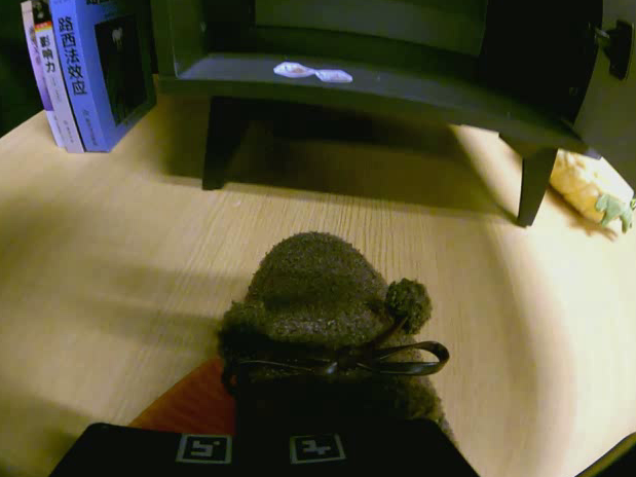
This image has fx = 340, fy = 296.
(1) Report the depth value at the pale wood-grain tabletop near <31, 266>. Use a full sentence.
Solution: From the viewpoint of this photo, the pale wood-grain tabletop near <31, 266> is 7.9 inches away.
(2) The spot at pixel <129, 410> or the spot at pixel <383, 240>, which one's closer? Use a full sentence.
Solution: Looking at the spot at pixel <383, 240> and the spot at pixel <129, 410>, the camera sits closer to the spot at pixel <129, 410>.
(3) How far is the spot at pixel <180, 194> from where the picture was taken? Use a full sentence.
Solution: Along the camera's viewing axis, the spot at pixel <180, 194> is 11.0 inches out.
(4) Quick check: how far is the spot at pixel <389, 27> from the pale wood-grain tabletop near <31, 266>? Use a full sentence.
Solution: The estimated distance from the pale wood-grain tabletop near <31, 266> to the spot at pixel <389, 27> is 20.6 inches.
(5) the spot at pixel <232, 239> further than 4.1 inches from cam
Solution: yes
